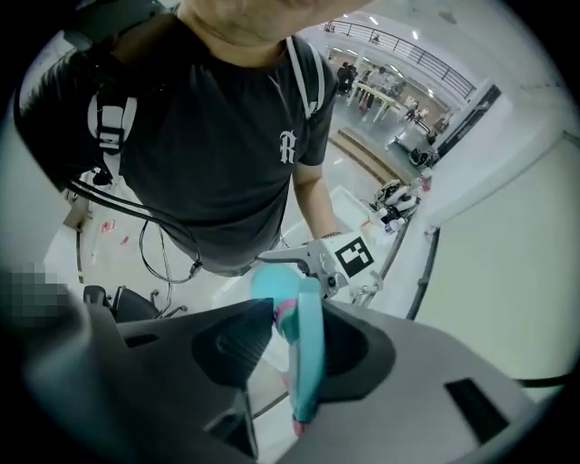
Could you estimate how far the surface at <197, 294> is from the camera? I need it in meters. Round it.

Its depth is about 1.17m.

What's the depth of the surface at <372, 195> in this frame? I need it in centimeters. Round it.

About 209cm.

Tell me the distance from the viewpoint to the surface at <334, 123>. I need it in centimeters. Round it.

The depth is 250cm.

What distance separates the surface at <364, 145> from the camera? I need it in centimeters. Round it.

Around 231cm.

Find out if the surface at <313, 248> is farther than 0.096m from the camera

yep

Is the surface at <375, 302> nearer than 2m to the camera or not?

yep

